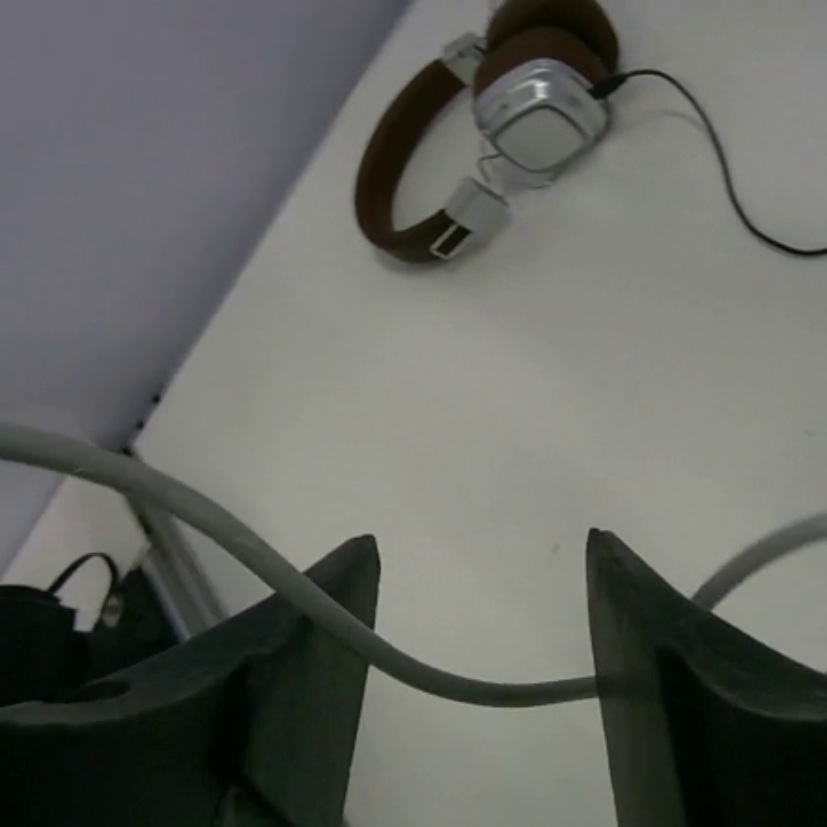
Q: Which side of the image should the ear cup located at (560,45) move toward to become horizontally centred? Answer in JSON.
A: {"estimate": "left"}
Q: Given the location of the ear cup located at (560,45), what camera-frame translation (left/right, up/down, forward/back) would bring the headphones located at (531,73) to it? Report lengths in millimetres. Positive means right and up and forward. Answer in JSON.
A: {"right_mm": 16, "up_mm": 16, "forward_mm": 1}
